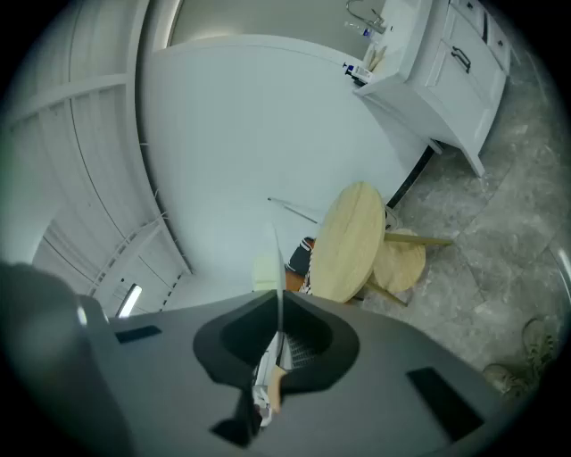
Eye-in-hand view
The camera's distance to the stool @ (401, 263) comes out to 23.4 inches.
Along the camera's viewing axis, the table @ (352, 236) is 18.6 inches out.
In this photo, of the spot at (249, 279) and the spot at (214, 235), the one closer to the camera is the spot at (214, 235).
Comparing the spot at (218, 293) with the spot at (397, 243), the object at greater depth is the spot at (218, 293).
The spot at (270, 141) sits 35.2 inches from the camera.
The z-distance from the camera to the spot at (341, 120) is 28.4 inches.
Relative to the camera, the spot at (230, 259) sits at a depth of 83.9 inches.
